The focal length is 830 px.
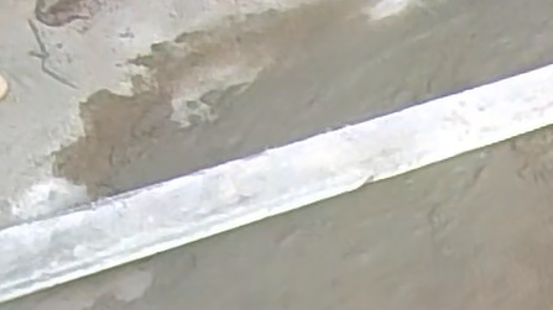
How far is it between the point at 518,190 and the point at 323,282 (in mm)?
204

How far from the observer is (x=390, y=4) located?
0.891 meters

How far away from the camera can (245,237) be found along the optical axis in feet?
2.340

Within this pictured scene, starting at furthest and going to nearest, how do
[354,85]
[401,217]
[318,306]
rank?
[354,85], [401,217], [318,306]

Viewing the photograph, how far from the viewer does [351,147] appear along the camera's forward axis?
737 mm

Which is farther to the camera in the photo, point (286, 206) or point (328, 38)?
point (328, 38)

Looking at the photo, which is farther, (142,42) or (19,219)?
(142,42)

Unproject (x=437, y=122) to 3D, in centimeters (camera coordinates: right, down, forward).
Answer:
(14.7, -2.9, 75.8)

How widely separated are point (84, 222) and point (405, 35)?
0.394m

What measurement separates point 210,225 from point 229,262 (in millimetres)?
40

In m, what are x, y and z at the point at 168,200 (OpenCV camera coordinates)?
(-0.090, 0.038, 0.686)

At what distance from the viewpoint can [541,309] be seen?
0.656 meters

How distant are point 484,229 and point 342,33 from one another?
0.265 meters

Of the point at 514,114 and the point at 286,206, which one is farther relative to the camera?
the point at 514,114

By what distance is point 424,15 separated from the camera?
34.86 inches

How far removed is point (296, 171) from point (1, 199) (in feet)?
0.858

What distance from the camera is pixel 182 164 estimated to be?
76.1 centimetres

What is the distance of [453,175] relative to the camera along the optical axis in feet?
2.510

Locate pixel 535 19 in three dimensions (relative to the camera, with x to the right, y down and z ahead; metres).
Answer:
(0.278, -0.146, 0.895)

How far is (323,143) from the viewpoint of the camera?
2.435 feet

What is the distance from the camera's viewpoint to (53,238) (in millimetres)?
657

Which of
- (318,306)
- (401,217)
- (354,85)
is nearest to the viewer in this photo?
(318,306)

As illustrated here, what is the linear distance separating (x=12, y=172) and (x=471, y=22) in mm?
495
